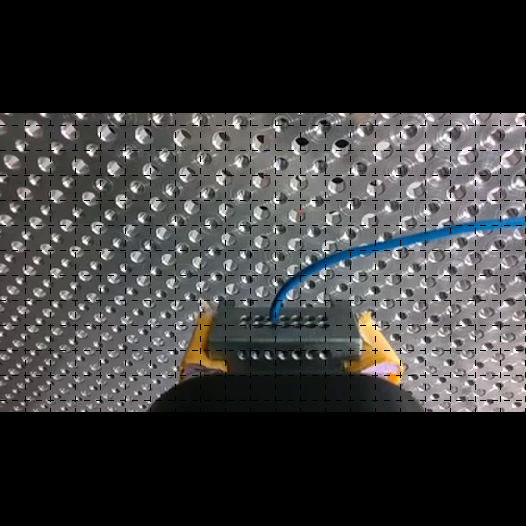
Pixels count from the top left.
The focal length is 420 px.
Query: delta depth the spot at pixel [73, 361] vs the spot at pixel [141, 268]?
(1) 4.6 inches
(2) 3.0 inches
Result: 2
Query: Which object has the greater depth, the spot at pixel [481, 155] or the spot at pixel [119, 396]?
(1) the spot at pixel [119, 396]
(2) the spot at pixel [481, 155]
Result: 1
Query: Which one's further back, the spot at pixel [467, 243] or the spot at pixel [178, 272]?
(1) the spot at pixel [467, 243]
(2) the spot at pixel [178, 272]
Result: 2
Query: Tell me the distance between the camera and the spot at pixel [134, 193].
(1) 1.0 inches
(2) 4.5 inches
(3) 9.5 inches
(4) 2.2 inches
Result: 3
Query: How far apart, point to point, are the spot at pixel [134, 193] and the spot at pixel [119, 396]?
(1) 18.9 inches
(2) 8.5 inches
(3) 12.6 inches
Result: 2
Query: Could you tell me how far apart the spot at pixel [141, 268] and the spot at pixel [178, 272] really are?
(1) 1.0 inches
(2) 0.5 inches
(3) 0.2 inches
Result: 1
